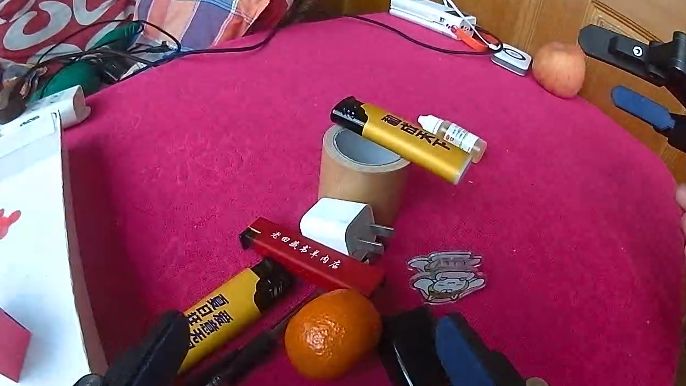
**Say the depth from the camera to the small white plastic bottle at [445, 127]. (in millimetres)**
The depth is 250 millimetres.

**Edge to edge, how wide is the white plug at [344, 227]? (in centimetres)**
Close to 2.6 centimetres.

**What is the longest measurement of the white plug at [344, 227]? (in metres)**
Around 0.037 metres, longest side.

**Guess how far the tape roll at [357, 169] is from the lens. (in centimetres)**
Maybe 16.4 centimetres.

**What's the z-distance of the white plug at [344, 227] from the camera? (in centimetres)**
Somewhere near 15.8 centimetres.

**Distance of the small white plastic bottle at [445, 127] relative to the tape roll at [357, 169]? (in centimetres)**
Estimated: 13.3 centimetres.

